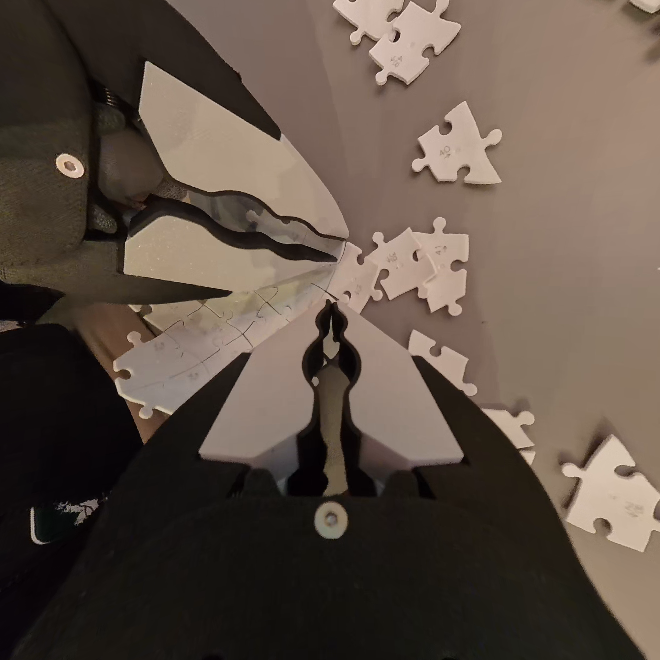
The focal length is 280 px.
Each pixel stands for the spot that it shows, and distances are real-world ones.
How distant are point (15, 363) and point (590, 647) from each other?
341 millimetres

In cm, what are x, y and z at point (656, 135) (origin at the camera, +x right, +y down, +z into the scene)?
(11.7, -6.9, 9.9)

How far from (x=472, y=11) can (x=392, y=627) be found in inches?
8.14

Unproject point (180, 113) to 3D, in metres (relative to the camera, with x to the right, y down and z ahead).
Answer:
(-0.045, -0.065, 0.083)

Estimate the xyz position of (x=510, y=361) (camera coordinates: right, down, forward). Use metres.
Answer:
(0.080, 0.014, 0.122)

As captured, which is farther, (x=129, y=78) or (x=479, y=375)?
(x=479, y=375)

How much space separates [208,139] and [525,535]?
0.430 feet

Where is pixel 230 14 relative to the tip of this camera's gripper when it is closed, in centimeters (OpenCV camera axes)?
(-6.6, -19.2, 2.9)

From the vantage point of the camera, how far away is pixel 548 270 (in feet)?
0.377

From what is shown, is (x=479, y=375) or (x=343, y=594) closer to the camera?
(x=343, y=594)

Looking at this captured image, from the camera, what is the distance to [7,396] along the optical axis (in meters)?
0.204

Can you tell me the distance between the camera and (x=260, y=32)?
0.172m

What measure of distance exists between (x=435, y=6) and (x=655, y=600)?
0.264 m

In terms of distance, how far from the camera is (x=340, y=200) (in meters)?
0.155

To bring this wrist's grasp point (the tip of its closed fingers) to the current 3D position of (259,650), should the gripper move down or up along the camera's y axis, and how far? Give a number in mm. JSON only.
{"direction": "down", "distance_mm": 58}

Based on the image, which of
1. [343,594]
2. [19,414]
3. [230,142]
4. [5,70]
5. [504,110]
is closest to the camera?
[343,594]

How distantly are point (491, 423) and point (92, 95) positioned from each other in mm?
141

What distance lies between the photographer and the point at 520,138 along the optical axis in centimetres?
11.7

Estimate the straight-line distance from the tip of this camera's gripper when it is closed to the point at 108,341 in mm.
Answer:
250

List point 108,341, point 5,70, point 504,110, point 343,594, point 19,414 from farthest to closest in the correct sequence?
point 108,341
point 19,414
point 504,110
point 5,70
point 343,594

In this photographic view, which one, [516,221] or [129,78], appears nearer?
[129,78]

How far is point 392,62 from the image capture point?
135mm

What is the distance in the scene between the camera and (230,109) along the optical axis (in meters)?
0.087

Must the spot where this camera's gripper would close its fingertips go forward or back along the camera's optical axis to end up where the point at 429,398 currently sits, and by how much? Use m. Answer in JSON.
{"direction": "back", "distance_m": 0.074}

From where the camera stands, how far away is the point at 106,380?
0.861ft

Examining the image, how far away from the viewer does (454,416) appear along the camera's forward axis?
0.074 m
